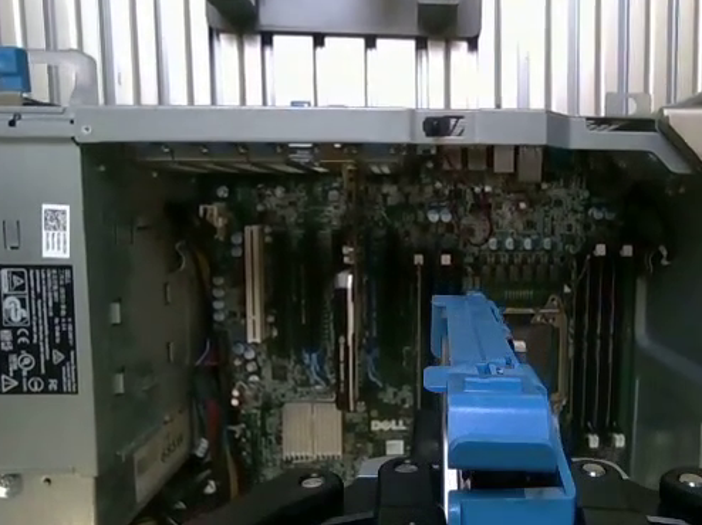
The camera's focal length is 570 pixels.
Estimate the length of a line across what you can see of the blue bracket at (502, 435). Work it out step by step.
Actual size ≈ 2.2 cm
Edges: (446, 445), (557, 427)
Size in pixels = √((557 − 446)² + (445 − 427)²) = 112 px
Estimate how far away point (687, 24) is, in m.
0.45
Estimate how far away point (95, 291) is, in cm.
28.1
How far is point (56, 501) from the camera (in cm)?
27.9
